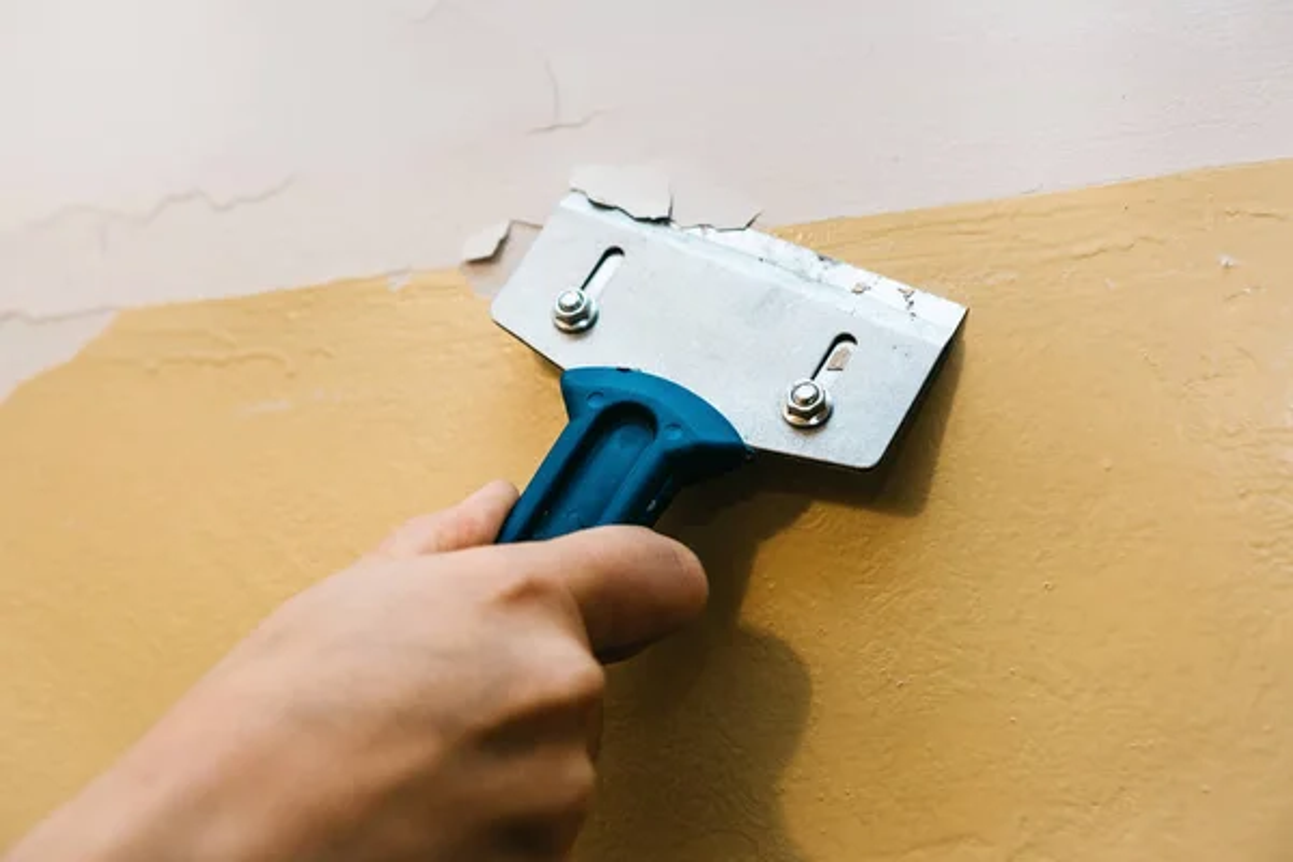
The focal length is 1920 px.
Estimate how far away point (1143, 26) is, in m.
0.44
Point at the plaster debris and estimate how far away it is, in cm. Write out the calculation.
Location: (626, 188)
Opposite edges: (572, 175), (671, 201)
Span in the image = √((671 − 572)² + (201 − 175)²) = 102 px
True span ≈ 2.4 cm
Depth = focal length × true span / span in the image = 1920 × 2.4 / 102 = 45.2 cm
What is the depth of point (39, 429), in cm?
47.2
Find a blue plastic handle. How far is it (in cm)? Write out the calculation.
Location: (621, 453)
Opposite edges: (498, 535), (714, 408)
Span in the image = √((714 − 498)² + (535 − 408)²) = 251 px
True span ≈ 5.1 cm
Depth = focal length × true span / span in the image = 1920 × 5.1 / 251 = 39.0 cm
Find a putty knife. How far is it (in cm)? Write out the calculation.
Location: (705, 360)
Opposite edges: (503, 326), (951, 339)
Span in the image = √((951 − 503)² + (339 − 326)²) = 448 px
True span ≈ 9.5 cm
Depth = focal length × true span / span in the image = 1920 × 9.5 / 448 = 40.7 cm
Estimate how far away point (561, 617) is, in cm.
35.7
